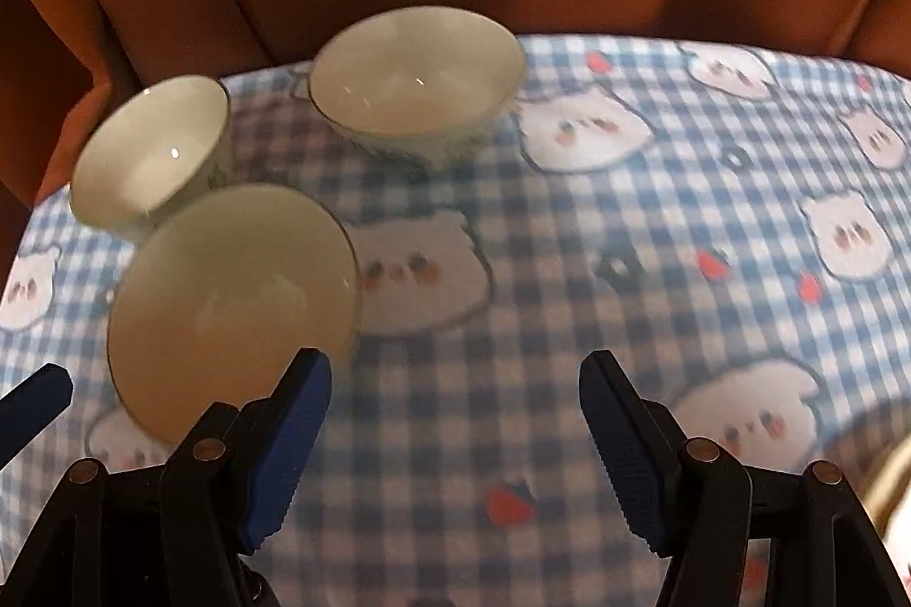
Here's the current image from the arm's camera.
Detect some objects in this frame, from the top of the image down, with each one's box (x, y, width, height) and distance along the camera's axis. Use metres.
cream ceramic bowl: [308, 7, 219, 164], 0.292 m
cream ceramic bowl: [70, 75, 163, 169], 0.275 m
cream ceramic bowl: [108, 185, 252, 259], 0.214 m

